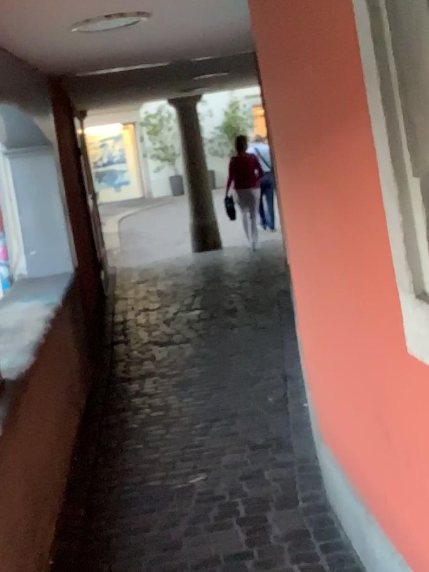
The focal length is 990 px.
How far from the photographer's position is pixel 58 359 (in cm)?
422

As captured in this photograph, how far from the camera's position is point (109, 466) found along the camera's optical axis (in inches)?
169

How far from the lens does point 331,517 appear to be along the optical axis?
10.7ft

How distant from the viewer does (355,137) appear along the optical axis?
256cm

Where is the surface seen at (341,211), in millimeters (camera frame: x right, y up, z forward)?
(350, 206, 2730)

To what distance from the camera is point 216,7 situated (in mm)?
4463

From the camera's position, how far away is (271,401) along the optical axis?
498 centimetres

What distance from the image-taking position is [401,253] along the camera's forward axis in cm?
220

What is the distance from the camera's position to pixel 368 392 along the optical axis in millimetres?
2601

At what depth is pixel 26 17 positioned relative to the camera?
13.1ft

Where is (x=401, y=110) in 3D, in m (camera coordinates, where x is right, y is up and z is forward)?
(0.39, 0.37, 2.08)
